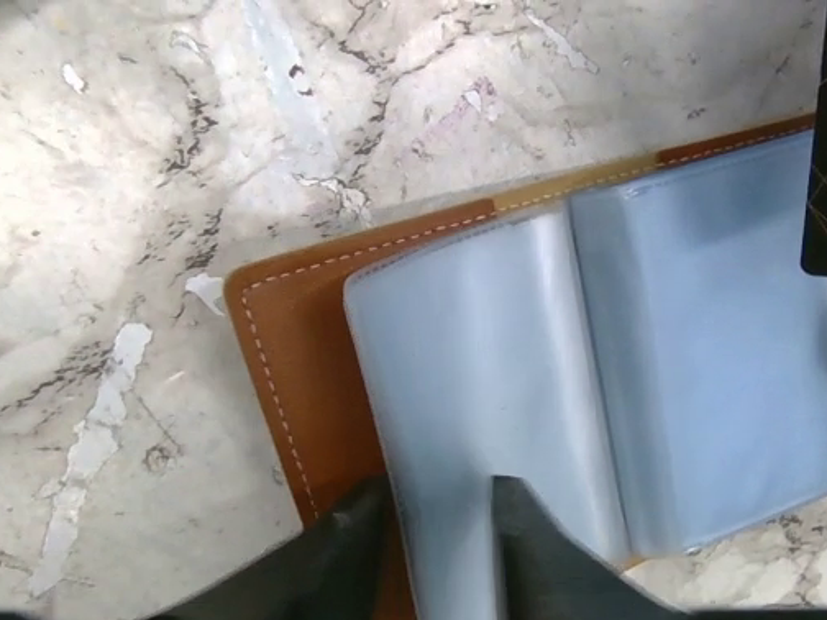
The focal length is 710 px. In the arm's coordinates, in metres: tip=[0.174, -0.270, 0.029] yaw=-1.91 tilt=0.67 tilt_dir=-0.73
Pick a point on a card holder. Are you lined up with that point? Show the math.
Card holder: at (283, 291)
Going straight down, the gripper lands at: (435, 489)
Offset right in the image ≈ -0.027 m
Offset up in the image ≈ 0.041 m
Image right, in the arm's axes = (cos(yaw), sin(yaw)) = (cos(-1.91), sin(-1.91)) = (-0.333, -0.943)
Image up, in the arm's axes = (-sin(yaw), cos(yaw)) = (0.943, -0.333)
Move = offset right · image right + offset up · image up = -0.027 · (-0.333, -0.943) + 0.041 · (0.943, -0.333) = (0.048, 0.012) m
Target = tip + move = (0.174, -0.270) + (0.048, 0.012) = (0.222, -0.258) m
Distance to move = √(0.048² + 0.012²) = 0.049 m
Lined up (within 0.02 m)? 0.049 ≥ 0.02, so no
